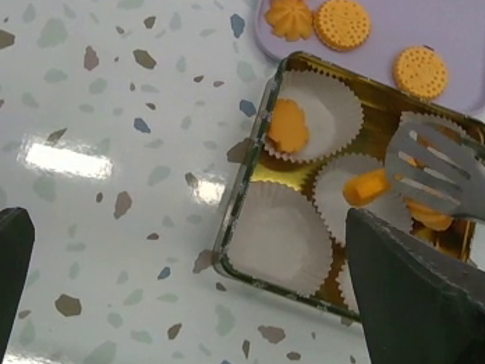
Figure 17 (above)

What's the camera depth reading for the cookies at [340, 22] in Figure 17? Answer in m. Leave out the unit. 0.457
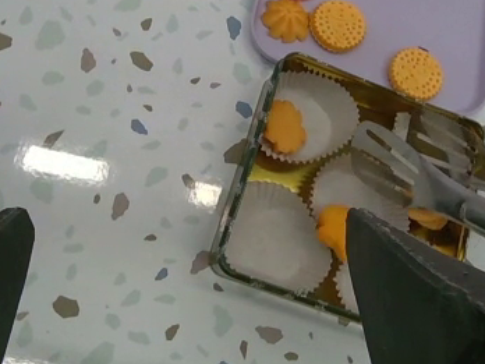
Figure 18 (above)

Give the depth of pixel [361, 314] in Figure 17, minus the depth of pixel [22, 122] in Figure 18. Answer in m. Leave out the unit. -0.263
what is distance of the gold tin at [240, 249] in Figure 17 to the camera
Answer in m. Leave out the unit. 0.407
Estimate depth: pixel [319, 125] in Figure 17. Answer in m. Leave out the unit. 0.437
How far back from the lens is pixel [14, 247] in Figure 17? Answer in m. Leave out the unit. 0.133
